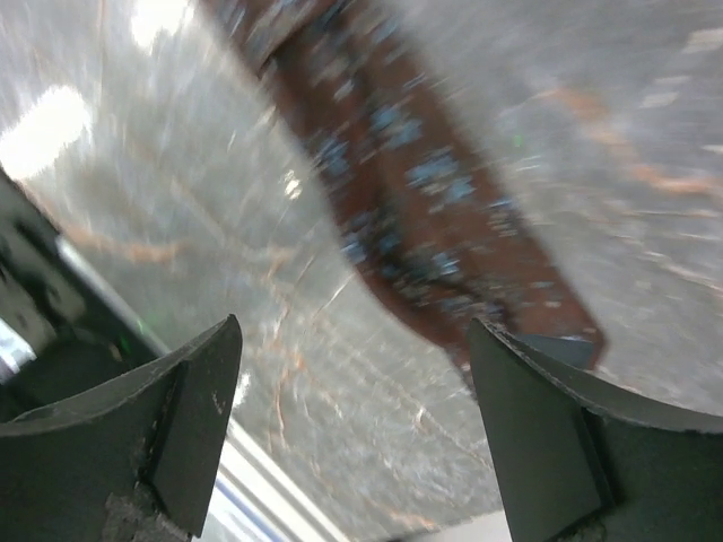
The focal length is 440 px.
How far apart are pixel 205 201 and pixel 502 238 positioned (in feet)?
0.513

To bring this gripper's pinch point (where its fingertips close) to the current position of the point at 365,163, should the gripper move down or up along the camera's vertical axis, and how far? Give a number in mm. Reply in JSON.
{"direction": "up", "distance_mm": 71}

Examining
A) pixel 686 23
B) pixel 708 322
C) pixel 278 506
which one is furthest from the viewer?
pixel 278 506

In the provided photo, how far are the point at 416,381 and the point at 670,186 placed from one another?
0.547 feet

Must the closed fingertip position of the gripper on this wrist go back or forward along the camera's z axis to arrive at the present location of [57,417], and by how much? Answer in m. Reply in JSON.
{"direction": "back", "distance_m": 0.074}

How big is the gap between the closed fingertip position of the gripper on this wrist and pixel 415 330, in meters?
0.083

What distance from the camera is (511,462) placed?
11.3cm

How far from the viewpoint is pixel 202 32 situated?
198 mm

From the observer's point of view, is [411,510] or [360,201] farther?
[411,510]

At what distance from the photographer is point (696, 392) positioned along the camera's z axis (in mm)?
244

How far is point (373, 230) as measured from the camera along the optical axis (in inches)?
8.57

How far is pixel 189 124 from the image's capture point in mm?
220

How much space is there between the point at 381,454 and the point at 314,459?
5.0cm

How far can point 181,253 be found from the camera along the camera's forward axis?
0.256 m

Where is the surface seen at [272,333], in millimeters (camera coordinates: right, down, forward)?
(-53, 38, 273)

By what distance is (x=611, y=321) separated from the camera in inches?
9.16

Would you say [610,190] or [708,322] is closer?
[610,190]

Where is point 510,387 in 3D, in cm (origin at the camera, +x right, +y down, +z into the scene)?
(3.9, 3.0, 11.3)

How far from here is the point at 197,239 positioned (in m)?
0.250

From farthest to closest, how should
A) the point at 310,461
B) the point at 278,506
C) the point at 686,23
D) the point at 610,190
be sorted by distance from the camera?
the point at 278,506 > the point at 310,461 > the point at 610,190 > the point at 686,23

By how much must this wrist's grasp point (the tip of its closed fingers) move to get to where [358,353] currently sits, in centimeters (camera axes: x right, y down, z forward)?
(0.1, 2.9, 12.0)

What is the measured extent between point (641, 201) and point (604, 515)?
6.87 inches

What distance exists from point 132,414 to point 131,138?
0.191 m

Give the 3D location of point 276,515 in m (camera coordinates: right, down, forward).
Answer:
(-0.069, 0.201, 0.361)

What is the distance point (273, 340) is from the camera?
275mm

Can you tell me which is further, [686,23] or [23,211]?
[23,211]

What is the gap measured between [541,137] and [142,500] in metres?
0.197
